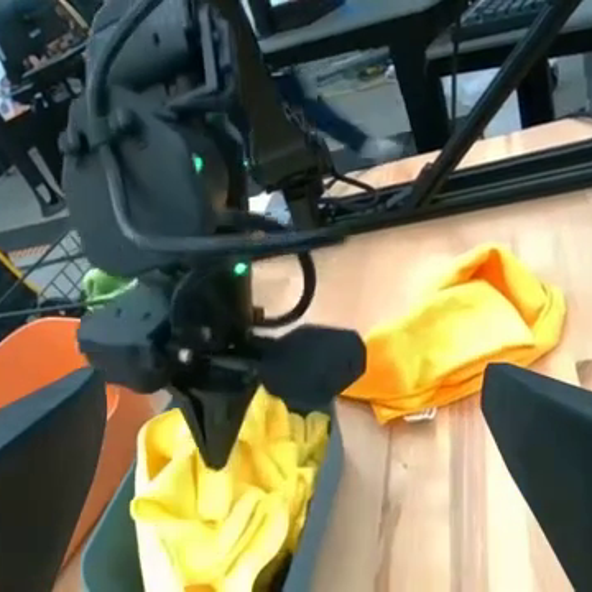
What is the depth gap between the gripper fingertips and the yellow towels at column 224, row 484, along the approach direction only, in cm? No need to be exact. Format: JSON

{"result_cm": 20}

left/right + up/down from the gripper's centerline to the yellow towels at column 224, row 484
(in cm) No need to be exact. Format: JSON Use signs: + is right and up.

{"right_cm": -2, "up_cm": -18}

